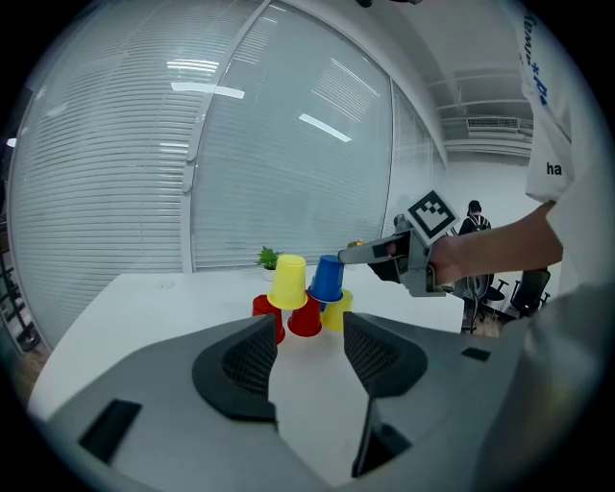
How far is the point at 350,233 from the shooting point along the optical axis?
2.570 ft

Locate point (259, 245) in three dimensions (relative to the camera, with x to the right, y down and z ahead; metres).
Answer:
(-0.189, 0.007, 0.548)

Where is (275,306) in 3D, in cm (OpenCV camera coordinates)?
(-5.5, 10.4, 22.6)

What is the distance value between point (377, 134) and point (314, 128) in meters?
0.481

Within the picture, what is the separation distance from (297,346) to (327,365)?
6.4 centimetres

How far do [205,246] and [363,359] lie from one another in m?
0.543

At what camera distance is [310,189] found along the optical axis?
1.982 feet

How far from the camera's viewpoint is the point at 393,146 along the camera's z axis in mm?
821

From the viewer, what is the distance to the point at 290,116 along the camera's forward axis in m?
0.475

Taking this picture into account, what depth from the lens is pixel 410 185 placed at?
41.96 inches

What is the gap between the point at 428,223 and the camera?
0.161 meters

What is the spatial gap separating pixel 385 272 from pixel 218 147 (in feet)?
1.971

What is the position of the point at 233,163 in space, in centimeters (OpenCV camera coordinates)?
(-25.9, -27.5, 42.8)

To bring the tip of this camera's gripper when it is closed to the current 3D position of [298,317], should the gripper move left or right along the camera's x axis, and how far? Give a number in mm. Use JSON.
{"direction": "left", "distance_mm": 28}

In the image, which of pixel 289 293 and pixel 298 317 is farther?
pixel 298 317

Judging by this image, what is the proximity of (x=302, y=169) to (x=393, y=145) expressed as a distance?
779 mm

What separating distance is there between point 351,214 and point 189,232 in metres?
0.723

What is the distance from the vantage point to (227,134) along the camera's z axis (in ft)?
1.270

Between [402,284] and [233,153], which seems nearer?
[233,153]

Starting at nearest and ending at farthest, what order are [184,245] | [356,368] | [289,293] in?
[356,368] → [289,293] → [184,245]

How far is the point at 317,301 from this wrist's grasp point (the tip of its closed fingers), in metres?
0.161

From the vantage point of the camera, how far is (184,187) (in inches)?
13.72

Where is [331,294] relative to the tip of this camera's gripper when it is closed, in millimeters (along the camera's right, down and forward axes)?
(34, 41, 149)

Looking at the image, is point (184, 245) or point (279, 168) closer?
point (184, 245)

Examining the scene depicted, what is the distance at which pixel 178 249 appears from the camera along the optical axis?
0.384m

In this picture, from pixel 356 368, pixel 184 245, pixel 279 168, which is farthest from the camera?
pixel 279 168

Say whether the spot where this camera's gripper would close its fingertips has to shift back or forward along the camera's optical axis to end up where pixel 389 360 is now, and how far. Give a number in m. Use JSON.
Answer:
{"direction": "back", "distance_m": 0.057}
